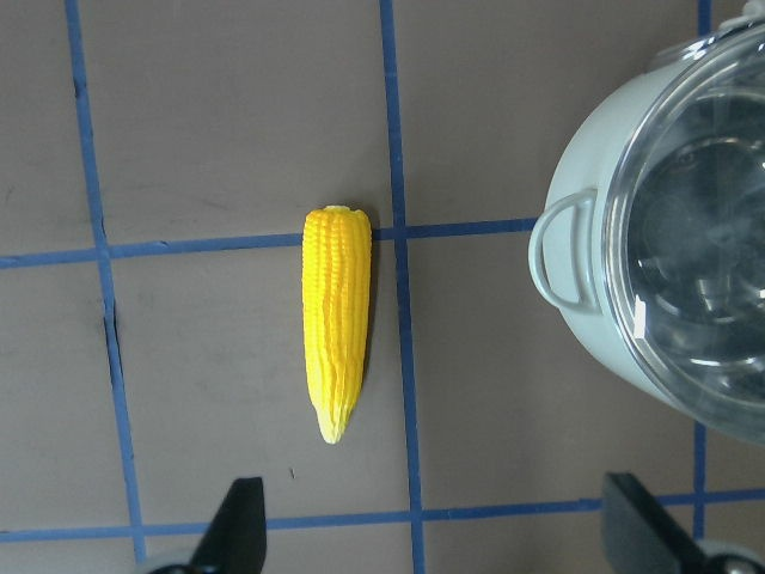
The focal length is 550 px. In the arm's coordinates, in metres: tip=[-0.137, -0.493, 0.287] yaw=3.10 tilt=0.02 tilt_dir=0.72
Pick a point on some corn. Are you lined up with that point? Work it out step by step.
Corn: at (338, 232)
Going straight down, the gripper lands at: (407, 316)
Offset right in the image ≈ -0.049 m
Offset up in the image ≈ 0.069 m
Image right, in the arm's axes = (cos(yaw), sin(yaw)) = (cos(3.10), sin(3.10)) = (-0.999, 0.042)
Image up, in the arm's axes = (-sin(yaw), cos(yaw)) = (-0.042, -0.999)
Move = offset right × image right + offset up × image up = -0.049 × (-0.999, 0.042) + 0.069 × (-0.042, -0.999) = (0.046, -0.071) m
Goal = tip + move = (-0.137, -0.493) + (0.046, -0.071) = (-0.091, -0.564) m
Length of the move = √(0.046² + (-0.071)²) = 0.085 m
Lined up (within 0.02 m)? 0.085 ≥ 0.02, so no
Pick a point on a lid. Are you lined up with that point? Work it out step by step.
Lid: at (684, 236)
Going straight down, the gripper lands at: (407, 316)
Offset right in the image ≈ 0.200 m
Offset up in the image ≈ 0.063 m
Image right, in the arm's axes = (cos(yaw), sin(yaw)) = (cos(3.10), sin(3.10)) = (-0.999, 0.042)
Image up, in the arm's axes = (-sin(yaw), cos(yaw)) = (-0.042, -0.999)
Move = offset right × image right + offset up × image up = 0.200 × (-0.999, 0.042) + 0.063 × (-0.042, -0.999) = (-0.202, -0.055) m
Goal = tip + move = (-0.137, -0.493) + (-0.202, -0.055) = (-0.339, -0.548) m
Length of the move = √((-0.202)² + (-0.055)²) = 0.209 m
Lined up (within 0.02 m)? 0.209 ≥ 0.02, so no
